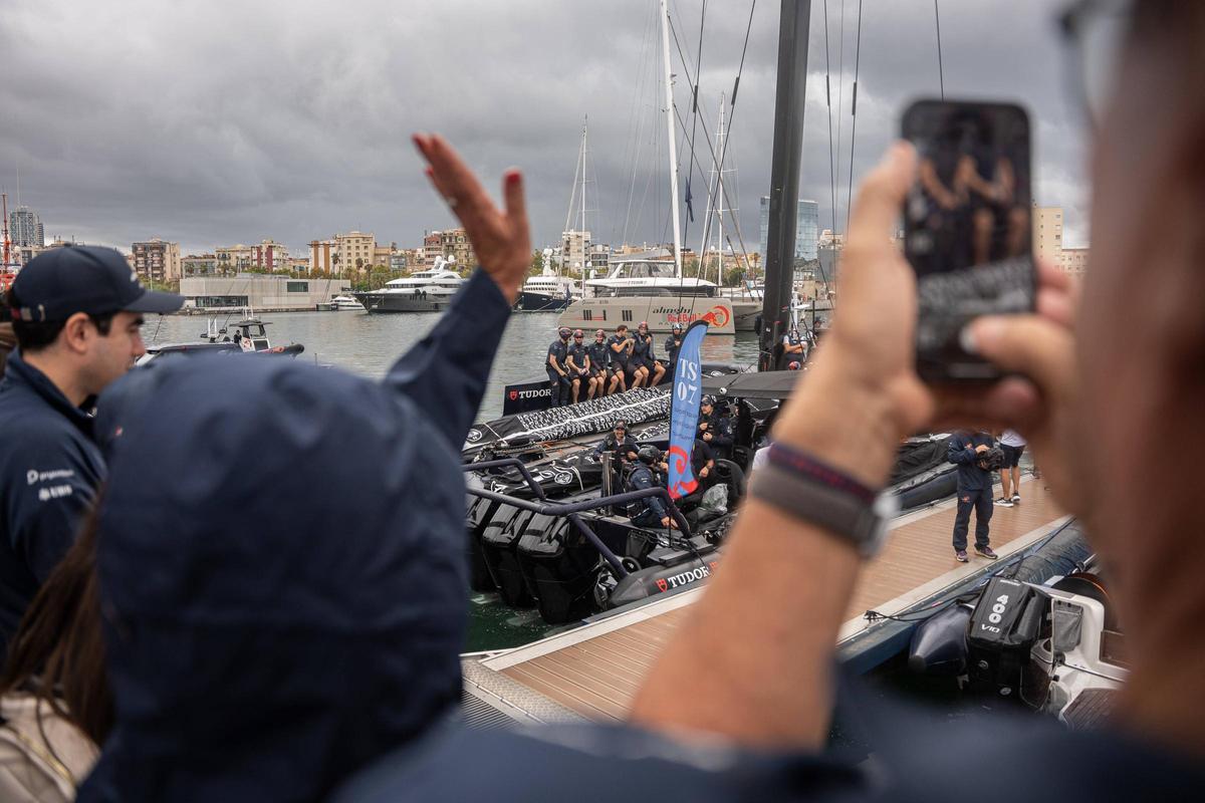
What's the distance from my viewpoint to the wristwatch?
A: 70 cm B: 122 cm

A

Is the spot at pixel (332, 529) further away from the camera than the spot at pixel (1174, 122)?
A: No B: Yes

B

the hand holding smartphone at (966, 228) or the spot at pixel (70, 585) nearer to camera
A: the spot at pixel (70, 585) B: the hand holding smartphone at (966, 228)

B

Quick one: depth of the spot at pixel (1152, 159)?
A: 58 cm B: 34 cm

A

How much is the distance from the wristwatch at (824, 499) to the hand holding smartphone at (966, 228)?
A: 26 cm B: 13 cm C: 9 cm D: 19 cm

D

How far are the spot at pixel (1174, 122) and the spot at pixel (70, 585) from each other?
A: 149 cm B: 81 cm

B

